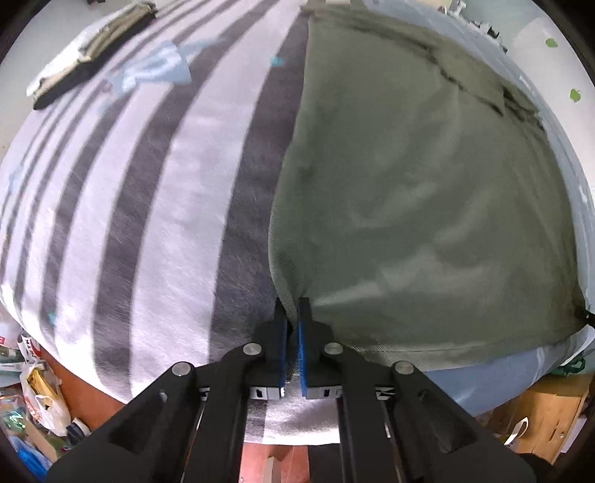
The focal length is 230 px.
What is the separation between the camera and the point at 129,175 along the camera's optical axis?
12.0 cm

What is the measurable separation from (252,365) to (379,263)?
3.54 inches

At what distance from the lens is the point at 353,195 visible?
0.13m

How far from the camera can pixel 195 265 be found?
11.3 cm

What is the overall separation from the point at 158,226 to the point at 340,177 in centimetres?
11.4

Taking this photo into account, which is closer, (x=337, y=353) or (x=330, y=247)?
(x=337, y=353)

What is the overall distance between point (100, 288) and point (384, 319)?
0.18 meters

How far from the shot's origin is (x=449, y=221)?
5.28 inches

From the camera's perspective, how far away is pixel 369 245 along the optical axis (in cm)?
12.8

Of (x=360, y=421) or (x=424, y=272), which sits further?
(x=424, y=272)

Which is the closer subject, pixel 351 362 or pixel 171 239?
pixel 351 362

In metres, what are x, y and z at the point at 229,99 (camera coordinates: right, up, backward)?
(-0.048, 0.109, -0.141)

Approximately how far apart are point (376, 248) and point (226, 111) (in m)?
0.14

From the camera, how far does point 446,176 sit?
0.14 metres

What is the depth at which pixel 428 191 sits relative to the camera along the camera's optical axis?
0.452ft

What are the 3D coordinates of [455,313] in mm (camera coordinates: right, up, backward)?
(108, -46, -120)

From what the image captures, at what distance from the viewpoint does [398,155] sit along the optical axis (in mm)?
142
